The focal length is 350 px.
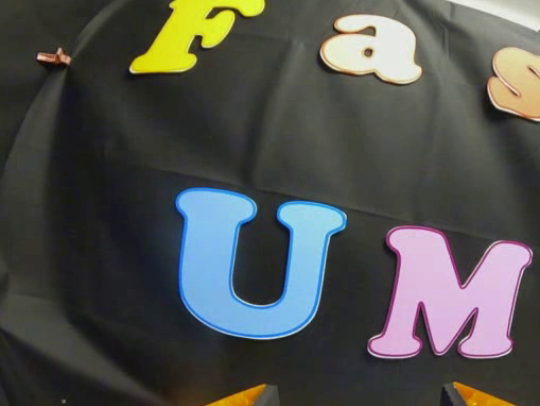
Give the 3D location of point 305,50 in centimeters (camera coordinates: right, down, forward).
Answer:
(5.8, -40.5, 72.2)

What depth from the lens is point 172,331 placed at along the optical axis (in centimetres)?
65.6

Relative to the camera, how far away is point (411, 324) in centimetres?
58.1

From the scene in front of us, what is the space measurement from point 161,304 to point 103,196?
0.306m

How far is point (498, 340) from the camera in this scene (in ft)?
1.761

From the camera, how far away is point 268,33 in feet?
2.442

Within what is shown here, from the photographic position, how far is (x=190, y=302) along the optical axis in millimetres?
652

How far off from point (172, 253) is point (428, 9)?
91.5cm

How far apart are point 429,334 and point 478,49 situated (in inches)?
30.79

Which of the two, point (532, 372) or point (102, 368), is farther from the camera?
point (102, 368)

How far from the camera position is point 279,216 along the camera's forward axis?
0.649m

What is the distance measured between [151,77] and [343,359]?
0.854 meters

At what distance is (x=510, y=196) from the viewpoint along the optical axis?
581 millimetres

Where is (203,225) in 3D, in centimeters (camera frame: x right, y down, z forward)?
(-13.4, 4.8, 66.3)

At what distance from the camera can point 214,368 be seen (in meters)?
0.648

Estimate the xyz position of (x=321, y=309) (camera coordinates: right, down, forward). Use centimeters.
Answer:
(9.4, 23.4, 62.1)

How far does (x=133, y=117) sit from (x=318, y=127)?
0.440 m

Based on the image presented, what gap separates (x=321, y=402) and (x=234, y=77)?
832 mm

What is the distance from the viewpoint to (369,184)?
64.4 centimetres
